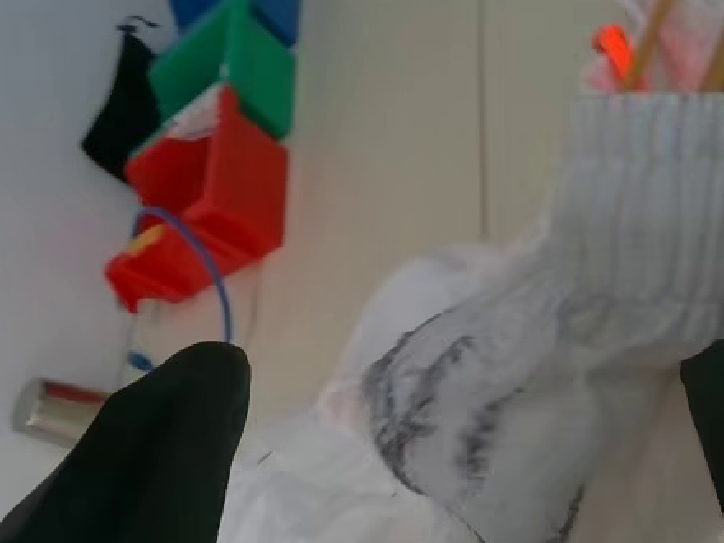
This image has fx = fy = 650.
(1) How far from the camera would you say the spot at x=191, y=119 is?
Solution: approximately 55.9 centimetres
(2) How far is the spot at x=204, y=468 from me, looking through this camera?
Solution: approximately 8.1 centimetres
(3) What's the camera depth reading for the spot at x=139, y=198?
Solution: approximately 69.3 centimetres
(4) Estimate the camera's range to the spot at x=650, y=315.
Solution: approximately 9.0 centimetres
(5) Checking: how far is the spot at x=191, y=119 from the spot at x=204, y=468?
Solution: approximately 51.5 centimetres
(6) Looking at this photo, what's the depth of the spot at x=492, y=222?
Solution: approximately 38.3 centimetres
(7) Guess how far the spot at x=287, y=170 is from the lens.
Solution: approximately 57.4 centimetres
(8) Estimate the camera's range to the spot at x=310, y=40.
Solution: approximately 64.7 centimetres
